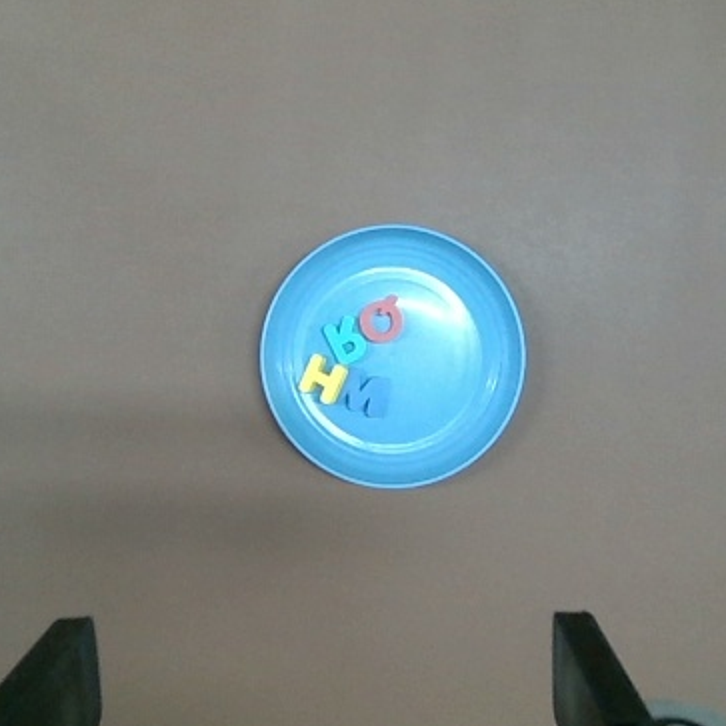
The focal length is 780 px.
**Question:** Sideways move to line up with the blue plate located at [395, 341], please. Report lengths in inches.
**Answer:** 1.1 inches right

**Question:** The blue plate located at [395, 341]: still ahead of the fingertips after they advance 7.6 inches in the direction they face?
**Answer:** Yes

